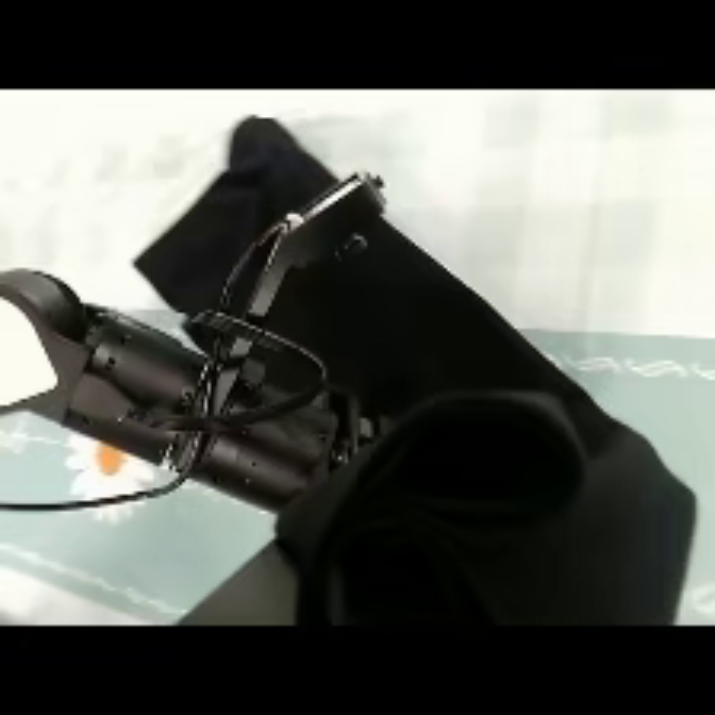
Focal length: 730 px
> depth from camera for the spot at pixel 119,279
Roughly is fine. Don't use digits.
Sixty-nine centimetres
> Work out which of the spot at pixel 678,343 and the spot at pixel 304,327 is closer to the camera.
The spot at pixel 678,343
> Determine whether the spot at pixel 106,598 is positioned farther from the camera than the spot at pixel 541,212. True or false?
True
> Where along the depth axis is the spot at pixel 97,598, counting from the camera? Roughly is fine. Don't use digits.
Sixty-six centimetres
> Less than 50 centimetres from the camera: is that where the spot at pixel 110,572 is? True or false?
False
